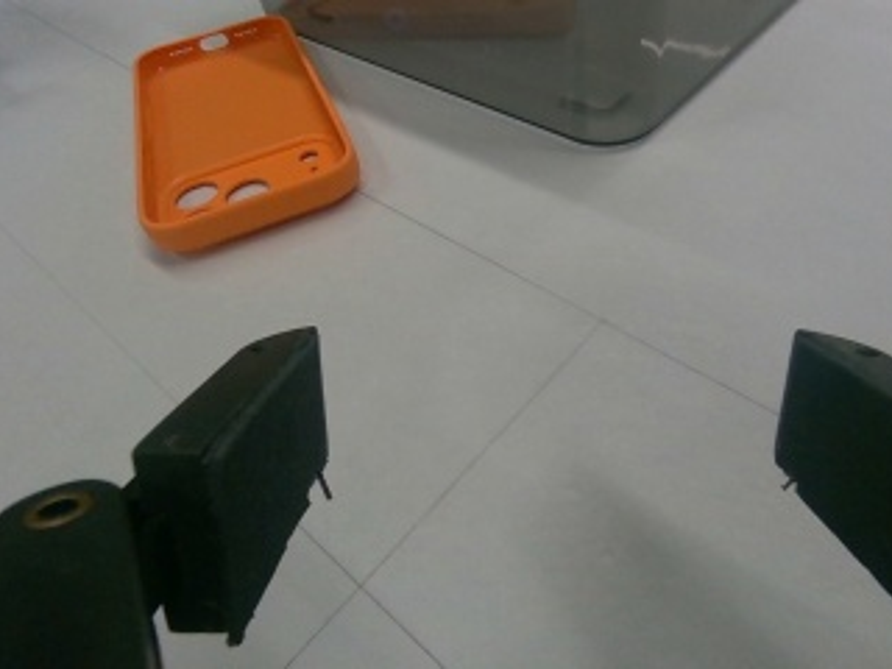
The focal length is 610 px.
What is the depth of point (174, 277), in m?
0.203
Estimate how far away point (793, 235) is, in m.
0.185
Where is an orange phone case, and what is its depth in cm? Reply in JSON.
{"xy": [243, 129], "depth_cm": 24.8}
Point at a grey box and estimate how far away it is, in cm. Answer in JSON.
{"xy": [575, 54], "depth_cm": 19.8}
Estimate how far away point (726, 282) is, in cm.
17.6
